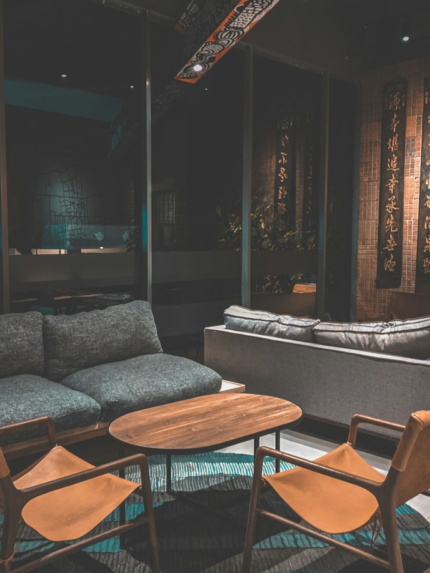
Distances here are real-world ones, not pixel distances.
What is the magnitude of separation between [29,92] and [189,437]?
2.88m

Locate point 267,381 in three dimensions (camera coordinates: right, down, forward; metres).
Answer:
(0.38, 0.70, 4.18)

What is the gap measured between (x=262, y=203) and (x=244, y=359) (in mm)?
2456

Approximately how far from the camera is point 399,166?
703cm

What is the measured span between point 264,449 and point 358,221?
5.65 meters

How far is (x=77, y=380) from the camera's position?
12.0 feet

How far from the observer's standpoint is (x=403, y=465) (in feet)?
6.06

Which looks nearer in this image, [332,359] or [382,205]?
[332,359]

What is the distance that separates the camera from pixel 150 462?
3.52 metres

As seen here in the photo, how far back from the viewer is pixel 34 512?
2071 mm

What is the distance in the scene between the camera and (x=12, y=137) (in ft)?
13.1

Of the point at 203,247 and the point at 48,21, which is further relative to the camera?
the point at 203,247

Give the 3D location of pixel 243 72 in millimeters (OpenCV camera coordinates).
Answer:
(283, -2160, 5712)

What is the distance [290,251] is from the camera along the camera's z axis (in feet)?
21.1

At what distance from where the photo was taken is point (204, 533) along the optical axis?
267cm

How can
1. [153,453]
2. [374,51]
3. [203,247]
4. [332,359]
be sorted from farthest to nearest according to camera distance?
[374,51], [203,247], [332,359], [153,453]

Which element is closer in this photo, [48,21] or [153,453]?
[153,453]

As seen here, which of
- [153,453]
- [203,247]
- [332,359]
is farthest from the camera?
[203,247]

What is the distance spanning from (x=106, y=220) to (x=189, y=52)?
1561 millimetres

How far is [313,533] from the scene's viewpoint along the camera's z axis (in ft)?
6.72

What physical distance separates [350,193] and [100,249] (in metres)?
4.00

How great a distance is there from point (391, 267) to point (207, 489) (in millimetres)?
4779

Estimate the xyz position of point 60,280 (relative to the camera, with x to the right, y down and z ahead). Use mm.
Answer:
(-1197, -46, 4306)
